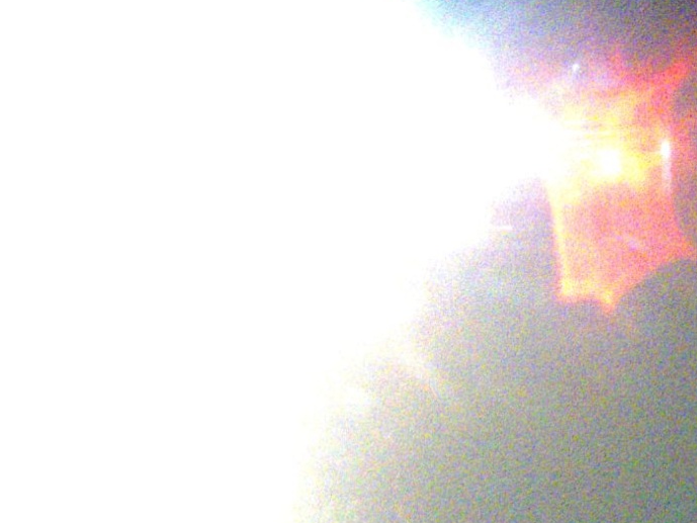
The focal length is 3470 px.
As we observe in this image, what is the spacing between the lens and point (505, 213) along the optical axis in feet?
88.1

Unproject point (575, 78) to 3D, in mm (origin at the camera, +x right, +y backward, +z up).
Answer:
(1760, -26896, 1416)

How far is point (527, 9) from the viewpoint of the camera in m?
26.9

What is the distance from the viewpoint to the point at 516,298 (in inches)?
1056

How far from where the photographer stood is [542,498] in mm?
13554

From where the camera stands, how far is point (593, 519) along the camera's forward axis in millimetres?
12407

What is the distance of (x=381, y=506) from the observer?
1292 cm

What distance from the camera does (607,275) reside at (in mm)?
26816

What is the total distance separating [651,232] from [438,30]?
2.27 meters

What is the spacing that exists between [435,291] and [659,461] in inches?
477

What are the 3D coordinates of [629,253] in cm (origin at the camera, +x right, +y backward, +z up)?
(219, -2691, 6)

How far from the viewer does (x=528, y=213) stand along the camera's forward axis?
1058 inches

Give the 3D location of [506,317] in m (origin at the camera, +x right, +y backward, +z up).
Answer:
(1.23, -27.00, -0.43)

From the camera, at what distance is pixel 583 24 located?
87.9ft
